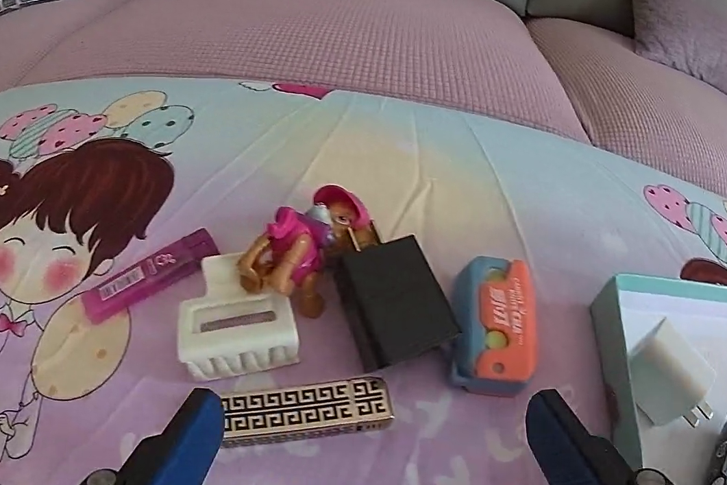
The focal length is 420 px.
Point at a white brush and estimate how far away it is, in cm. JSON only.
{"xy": [237, 333], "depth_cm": 16.5}
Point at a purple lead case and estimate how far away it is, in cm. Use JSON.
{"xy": [149, 276], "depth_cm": 19.6}
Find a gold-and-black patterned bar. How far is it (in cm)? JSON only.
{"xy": [306, 409], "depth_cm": 16.6}
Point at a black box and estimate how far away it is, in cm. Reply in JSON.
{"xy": [397, 311], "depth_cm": 17.8}
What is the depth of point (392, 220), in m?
0.247
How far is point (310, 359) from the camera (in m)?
0.194
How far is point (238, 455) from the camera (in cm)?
16.2
